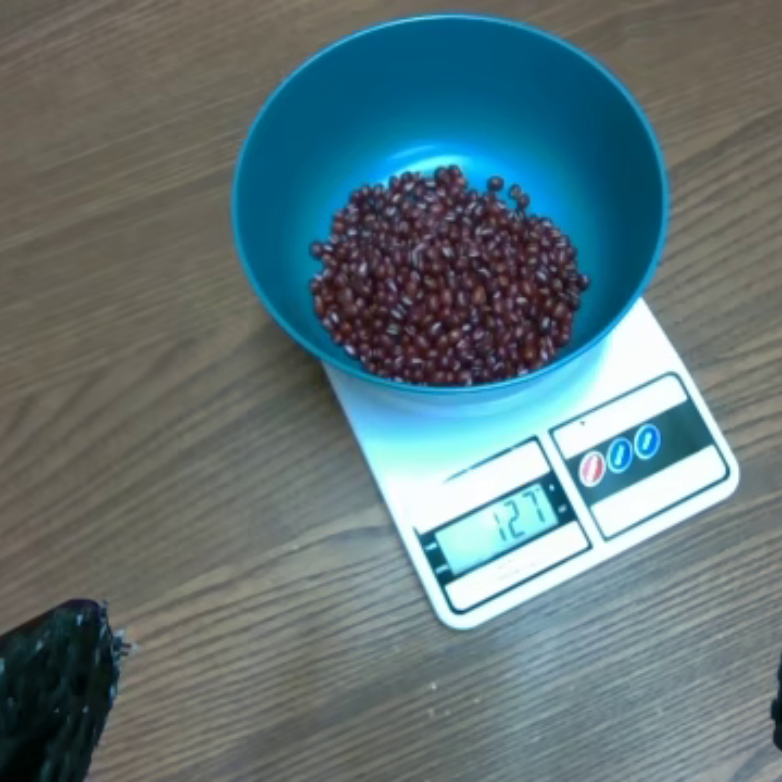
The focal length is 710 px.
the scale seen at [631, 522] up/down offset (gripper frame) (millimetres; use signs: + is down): +120
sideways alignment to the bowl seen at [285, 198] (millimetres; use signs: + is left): +75
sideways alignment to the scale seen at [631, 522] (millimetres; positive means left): -78
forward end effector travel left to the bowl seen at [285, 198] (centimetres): 23.9
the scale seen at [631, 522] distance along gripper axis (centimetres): 18.8
